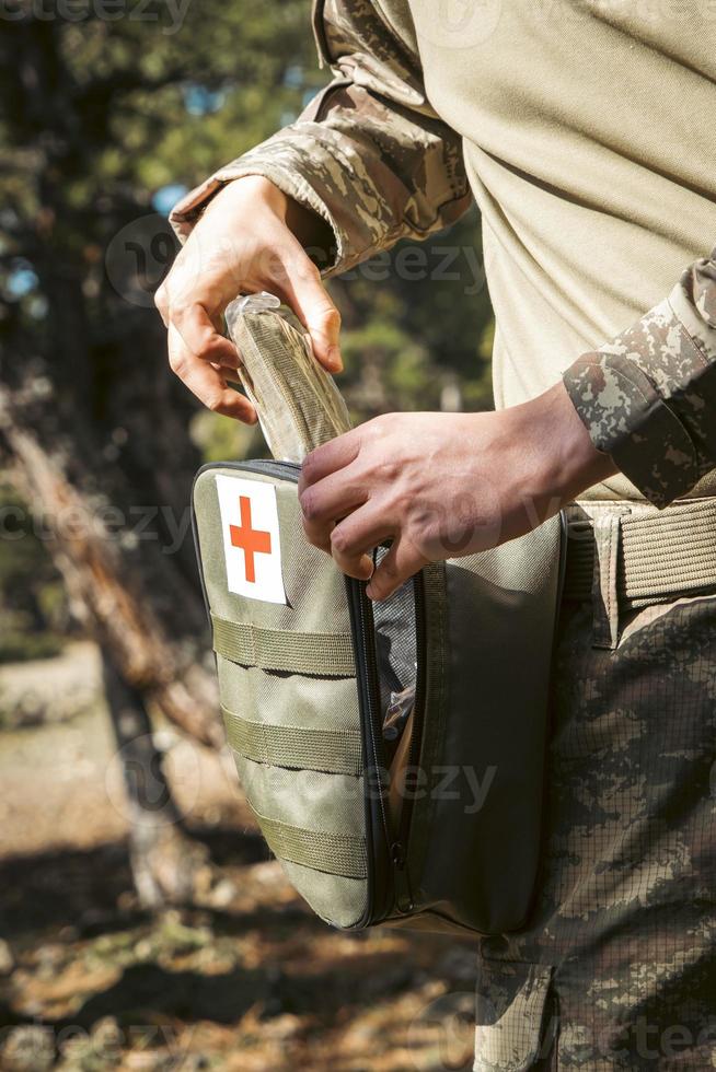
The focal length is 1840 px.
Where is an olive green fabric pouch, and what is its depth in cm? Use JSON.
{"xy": [383, 711], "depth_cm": 80.5}
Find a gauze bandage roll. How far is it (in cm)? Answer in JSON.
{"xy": [285, 379], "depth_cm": 83.2}
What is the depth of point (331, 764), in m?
0.792
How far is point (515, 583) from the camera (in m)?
0.792
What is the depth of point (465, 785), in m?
0.786
